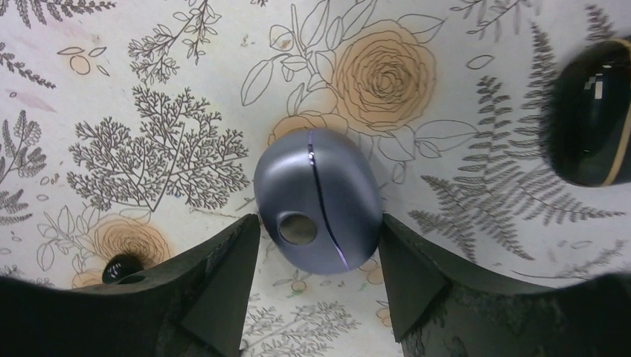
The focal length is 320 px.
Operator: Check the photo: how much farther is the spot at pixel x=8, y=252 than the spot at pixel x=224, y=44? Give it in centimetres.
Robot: Roughly 5.0 cm farther from the camera.
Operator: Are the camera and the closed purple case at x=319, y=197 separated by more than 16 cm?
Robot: no
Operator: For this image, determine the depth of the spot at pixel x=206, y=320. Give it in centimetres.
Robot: That's 8.4 cm.
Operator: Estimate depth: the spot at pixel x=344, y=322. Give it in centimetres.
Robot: The camera is 18.7 cm from the spot at pixel x=344, y=322.
